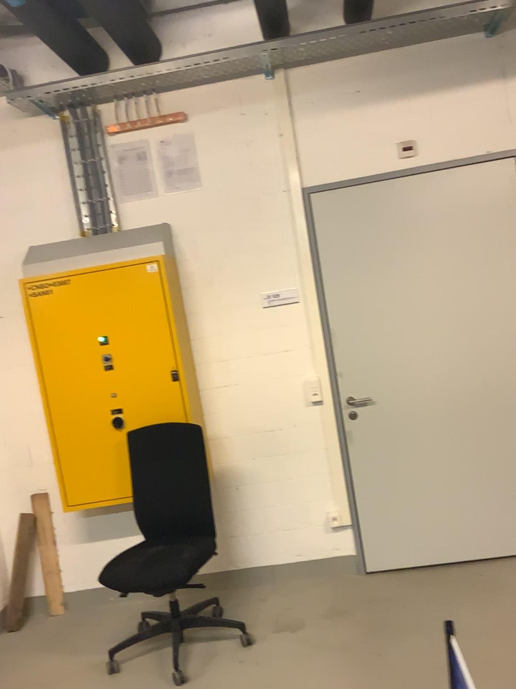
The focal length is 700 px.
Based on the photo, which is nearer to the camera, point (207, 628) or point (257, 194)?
point (207, 628)

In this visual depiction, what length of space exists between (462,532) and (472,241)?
5.42 ft

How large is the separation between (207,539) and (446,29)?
112 inches

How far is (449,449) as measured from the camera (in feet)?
13.0

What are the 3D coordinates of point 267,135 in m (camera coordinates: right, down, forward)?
(0.06, -1.17, 3.97)

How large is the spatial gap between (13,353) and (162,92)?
173cm

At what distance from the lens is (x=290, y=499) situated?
4093 millimetres

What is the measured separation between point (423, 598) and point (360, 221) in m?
2.06

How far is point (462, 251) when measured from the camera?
3880 millimetres

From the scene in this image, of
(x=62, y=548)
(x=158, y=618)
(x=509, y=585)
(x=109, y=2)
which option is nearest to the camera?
(x=109, y=2)

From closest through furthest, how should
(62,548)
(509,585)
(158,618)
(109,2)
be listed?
(109,2)
(509,585)
(158,618)
(62,548)

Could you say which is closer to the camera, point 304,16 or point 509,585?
point 509,585

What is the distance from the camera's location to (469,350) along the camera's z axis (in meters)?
3.91

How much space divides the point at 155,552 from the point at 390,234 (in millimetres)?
2102

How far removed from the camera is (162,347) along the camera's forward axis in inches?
149

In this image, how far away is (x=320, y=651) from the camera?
3.23 m

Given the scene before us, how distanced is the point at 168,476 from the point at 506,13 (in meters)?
2.93

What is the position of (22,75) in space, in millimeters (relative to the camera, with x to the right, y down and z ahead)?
(-1313, -1500, 3996)

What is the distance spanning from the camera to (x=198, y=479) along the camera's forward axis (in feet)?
11.9

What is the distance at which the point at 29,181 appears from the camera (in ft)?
13.5

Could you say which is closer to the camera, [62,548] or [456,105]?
[456,105]

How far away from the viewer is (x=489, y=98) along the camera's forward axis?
12.6ft

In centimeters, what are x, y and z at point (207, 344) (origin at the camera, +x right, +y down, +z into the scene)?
(-29, 0, 408)
